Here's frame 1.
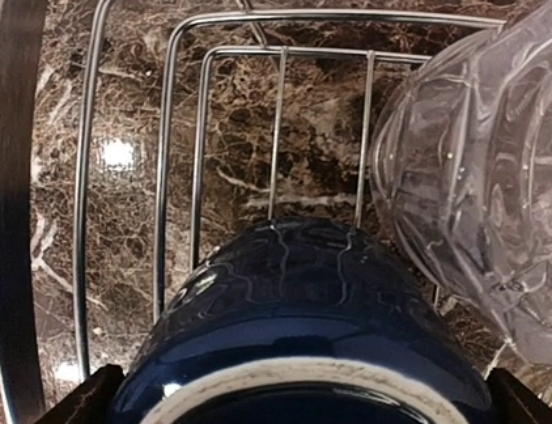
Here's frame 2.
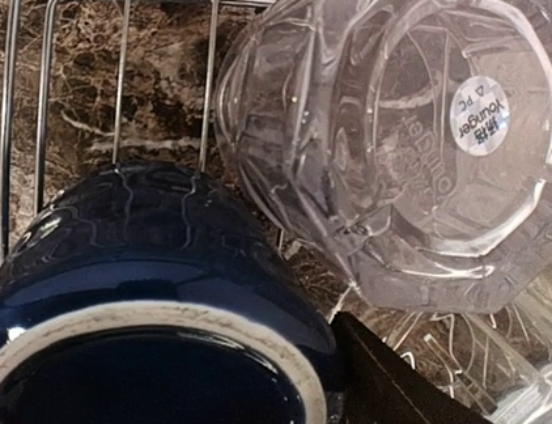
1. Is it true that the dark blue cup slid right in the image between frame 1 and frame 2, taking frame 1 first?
no
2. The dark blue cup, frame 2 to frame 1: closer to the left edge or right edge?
right edge
